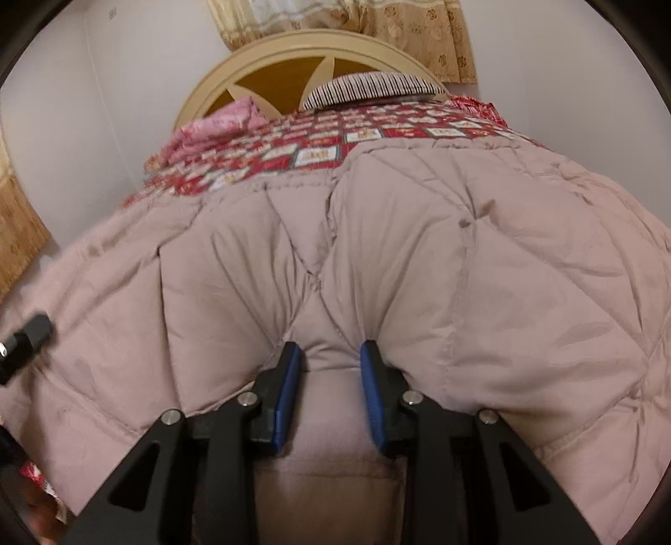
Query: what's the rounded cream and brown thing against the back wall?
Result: It's the headboard of the bed.
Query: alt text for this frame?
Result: A black two-fingered gripper in front of pale pink quilted fabric, with a bed behind it.
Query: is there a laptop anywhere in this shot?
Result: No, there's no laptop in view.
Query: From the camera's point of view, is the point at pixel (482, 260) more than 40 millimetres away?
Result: yep
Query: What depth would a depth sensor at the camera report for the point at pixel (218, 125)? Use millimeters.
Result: 910 millimetres
